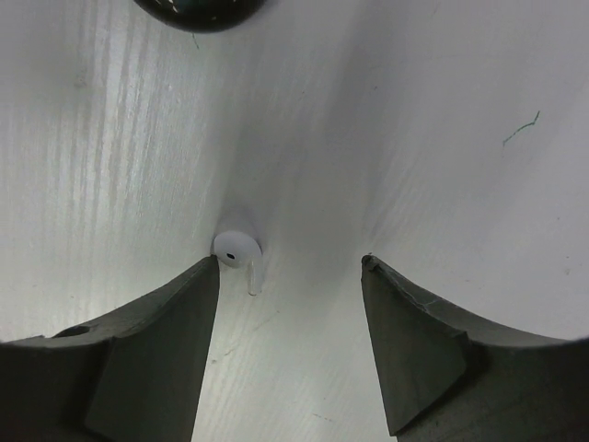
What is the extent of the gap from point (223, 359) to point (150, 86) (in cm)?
12.8

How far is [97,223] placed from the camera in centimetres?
13.9

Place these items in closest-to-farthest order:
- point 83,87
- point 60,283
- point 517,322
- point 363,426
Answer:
1. point 83,87
2. point 60,283
3. point 517,322
4. point 363,426

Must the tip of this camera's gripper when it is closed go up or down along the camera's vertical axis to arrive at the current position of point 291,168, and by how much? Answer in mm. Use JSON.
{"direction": "up", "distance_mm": 37}

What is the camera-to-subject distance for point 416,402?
3.35 inches

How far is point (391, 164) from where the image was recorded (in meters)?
0.142

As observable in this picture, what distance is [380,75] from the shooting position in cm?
12.7

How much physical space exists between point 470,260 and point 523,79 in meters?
0.079

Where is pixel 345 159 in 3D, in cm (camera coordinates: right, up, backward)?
(2.0, 2.4, -13.9)

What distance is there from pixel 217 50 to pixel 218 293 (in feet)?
0.302

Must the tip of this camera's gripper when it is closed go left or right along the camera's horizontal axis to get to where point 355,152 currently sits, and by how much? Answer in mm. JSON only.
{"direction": "right", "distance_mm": 25}

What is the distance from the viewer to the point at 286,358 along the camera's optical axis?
0.596ft

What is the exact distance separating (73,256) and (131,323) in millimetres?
84

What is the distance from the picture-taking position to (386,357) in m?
0.111

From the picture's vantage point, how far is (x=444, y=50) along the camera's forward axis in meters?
0.126

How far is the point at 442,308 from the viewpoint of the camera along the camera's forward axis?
3.55 inches

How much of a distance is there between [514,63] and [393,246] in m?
0.083

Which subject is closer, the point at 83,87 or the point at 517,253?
the point at 83,87

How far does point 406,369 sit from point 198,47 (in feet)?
0.377

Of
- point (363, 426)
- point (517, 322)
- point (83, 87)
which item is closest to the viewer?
point (83, 87)

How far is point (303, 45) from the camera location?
0.393ft

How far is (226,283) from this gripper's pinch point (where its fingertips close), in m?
0.031

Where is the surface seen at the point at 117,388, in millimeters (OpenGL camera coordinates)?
(-32, -30, -64)

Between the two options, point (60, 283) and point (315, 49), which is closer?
point (315, 49)

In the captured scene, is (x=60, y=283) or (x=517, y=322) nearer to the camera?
(x=60, y=283)

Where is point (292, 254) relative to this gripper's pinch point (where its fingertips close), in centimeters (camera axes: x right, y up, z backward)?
(0.1, 0.3, -0.6)

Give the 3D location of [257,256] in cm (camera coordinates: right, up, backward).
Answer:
(-1.6, -1.5, -15.3)
